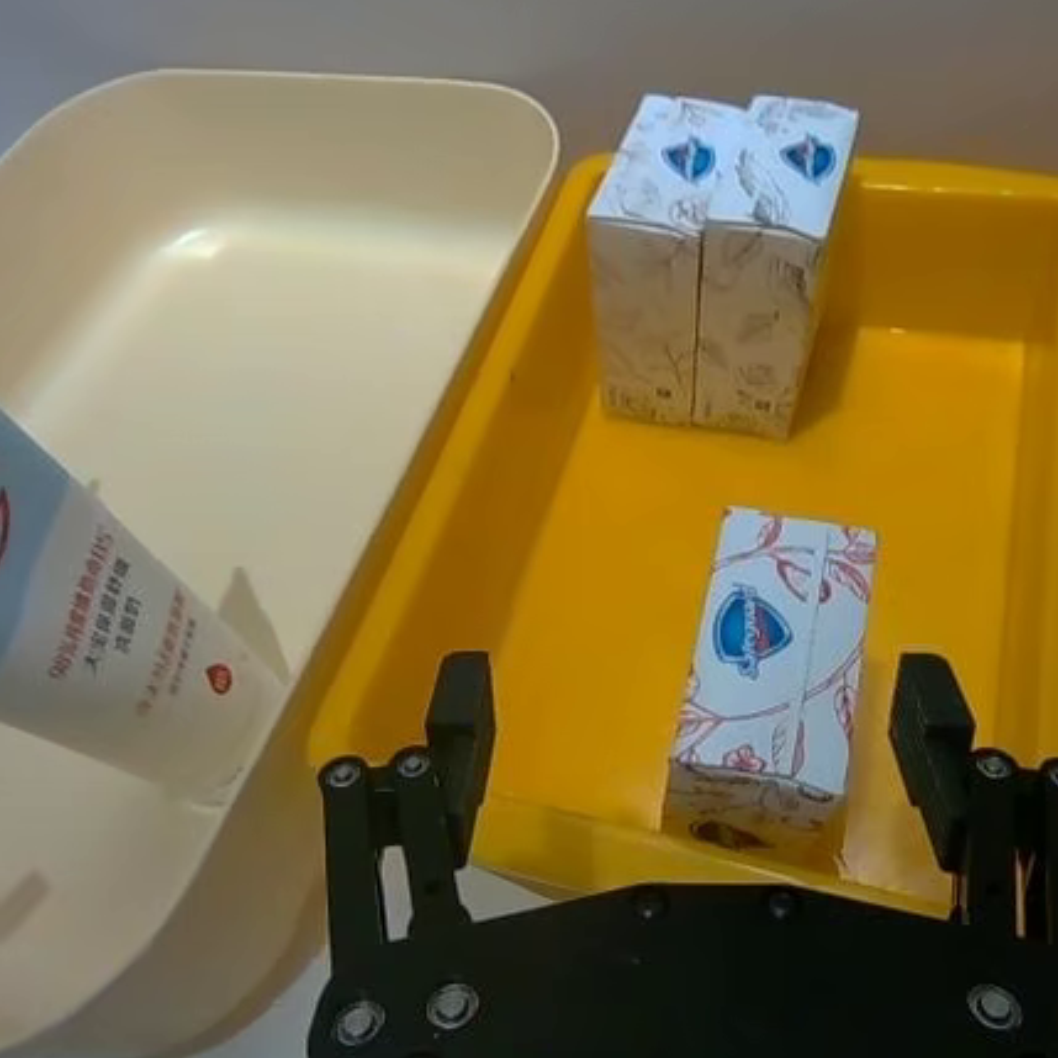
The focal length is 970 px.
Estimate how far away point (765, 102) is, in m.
0.30
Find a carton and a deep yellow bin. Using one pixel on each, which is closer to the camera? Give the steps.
Carton: pixel (770, 208), depth ~ 27.4 cm
Deep yellow bin: pixel (551, 551), depth ~ 34.2 cm
Compare the depths: 27.4 < 34.2
Closer: carton
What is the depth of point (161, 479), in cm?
39.1
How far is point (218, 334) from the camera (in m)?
0.43
